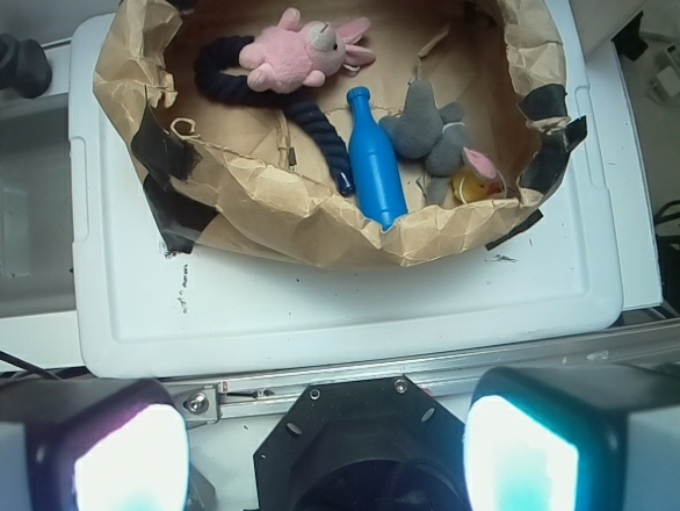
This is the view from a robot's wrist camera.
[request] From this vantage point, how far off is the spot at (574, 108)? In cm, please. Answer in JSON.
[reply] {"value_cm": 31}
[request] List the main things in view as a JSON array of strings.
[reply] ["paper bag", "stuffed bunny", "rope", "toy bottle", "grey plush toy", "small yellow toy", "black tape", "plastic lid", "gripper"]
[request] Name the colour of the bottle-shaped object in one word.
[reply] Blue
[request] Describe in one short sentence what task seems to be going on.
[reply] The gripper seems to be set up to pick toys out of a container or put them into it.
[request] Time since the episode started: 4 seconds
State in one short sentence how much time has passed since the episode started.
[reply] 4 seconds have passed since the episode started.
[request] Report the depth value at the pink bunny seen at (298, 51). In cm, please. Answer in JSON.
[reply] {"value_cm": 26}
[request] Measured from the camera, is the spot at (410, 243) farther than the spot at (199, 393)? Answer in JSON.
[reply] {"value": false}
